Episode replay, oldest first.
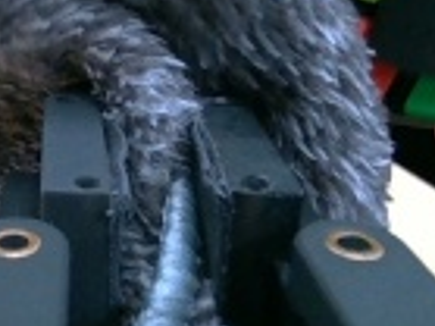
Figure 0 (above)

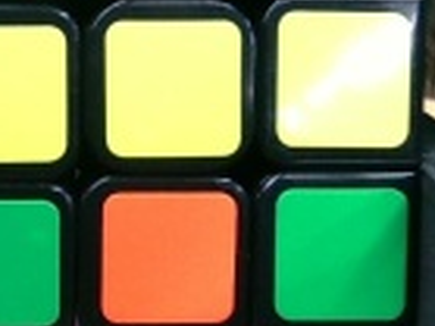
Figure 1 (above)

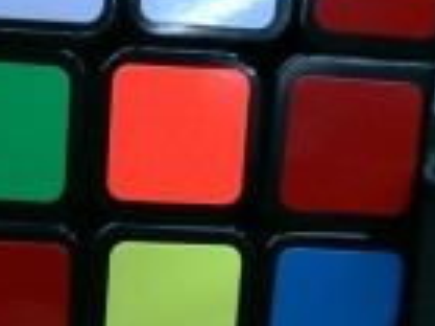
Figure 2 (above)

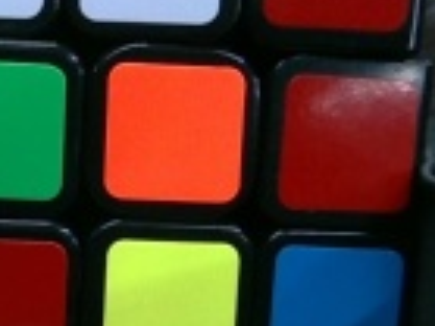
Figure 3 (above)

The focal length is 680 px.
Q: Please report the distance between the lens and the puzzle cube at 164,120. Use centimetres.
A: About 8.2 cm.
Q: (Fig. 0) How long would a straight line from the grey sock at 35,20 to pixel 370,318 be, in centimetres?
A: The distance is about 5.9 cm.
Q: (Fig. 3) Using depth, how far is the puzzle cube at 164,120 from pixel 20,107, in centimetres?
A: Just about 1.7 cm.
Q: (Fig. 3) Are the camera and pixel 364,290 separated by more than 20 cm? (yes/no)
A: no
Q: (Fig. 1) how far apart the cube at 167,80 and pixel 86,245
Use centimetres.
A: Straight line: 2.3 cm.
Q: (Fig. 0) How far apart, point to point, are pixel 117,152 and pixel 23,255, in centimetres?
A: About 2.9 cm.
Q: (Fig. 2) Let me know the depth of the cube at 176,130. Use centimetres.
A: The camera is 8.1 cm from the cube at 176,130.
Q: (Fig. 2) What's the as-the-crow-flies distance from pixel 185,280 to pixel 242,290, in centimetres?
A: Estimated: 0.7 cm.
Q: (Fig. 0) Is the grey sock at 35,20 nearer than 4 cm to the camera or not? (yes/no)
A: no
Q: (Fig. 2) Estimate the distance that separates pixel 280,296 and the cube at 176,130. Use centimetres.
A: Around 2.4 cm.
